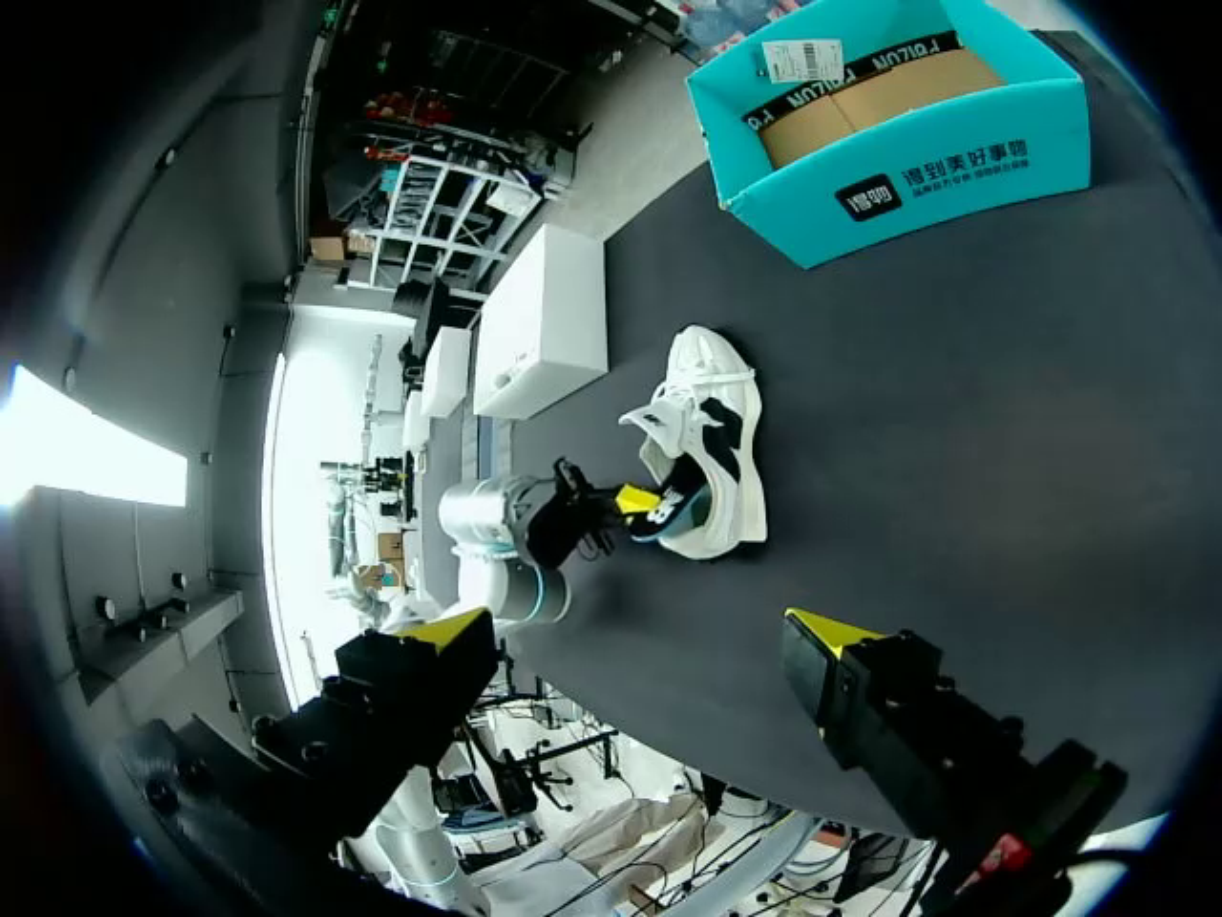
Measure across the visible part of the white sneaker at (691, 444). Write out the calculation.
True span ~ 13.9 cm
Opposite edges: (644, 460), (757, 424)
Span in pixels = sqrt((757 - 644)**2 + (460 - 424)**2) = 119 px
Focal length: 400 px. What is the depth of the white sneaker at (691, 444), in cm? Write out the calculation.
Depth = focal length * true span / span in pixels = 400 * 13.9 / 119 = 46.7 cm
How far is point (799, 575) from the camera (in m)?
0.410
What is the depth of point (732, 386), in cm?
44.6
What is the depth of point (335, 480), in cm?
136.0
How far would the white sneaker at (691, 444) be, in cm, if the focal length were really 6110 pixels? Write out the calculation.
Depth = focal length * true span / span in pixels = 6110 * 13.9 / 119 = 713.7 cm
